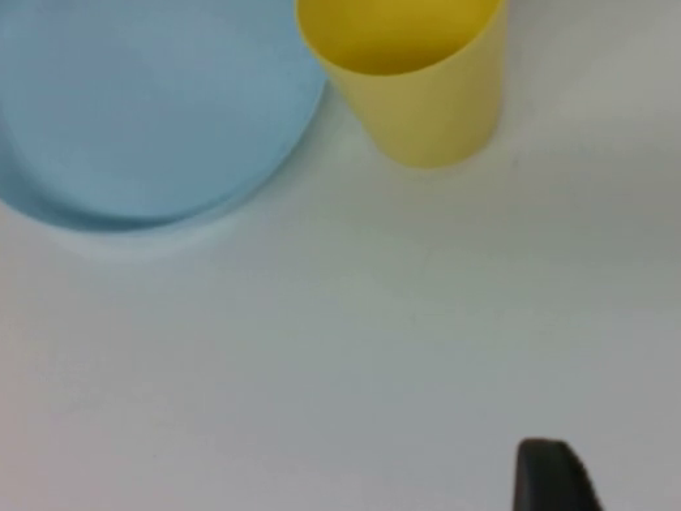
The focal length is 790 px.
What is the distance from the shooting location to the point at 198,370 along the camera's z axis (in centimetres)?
35.4

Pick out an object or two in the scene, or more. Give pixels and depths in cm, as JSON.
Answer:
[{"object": "cup", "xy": [408, 58], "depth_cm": 36.6}, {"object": "plate", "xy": [127, 97], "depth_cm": 41.4}]

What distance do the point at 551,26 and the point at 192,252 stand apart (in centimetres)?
20.1

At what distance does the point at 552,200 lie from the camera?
34.4cm

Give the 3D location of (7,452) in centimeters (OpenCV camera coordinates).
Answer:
(-15.2, 9.0, 36.2)

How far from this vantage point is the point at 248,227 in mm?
374

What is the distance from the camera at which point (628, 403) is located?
305mm

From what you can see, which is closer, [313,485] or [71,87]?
[313,485]

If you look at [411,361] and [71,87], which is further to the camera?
[71,87]

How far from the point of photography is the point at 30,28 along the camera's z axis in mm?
446

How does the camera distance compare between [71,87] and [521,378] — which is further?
[71,87]

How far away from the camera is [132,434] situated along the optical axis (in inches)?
13.79

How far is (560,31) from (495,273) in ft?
0.407

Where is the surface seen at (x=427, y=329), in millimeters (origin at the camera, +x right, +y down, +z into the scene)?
(37, 32, 335)

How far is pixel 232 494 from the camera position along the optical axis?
12.98 inches

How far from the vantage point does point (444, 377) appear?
1.070 ft

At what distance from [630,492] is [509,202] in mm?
129

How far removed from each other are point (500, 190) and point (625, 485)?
13.3 cm
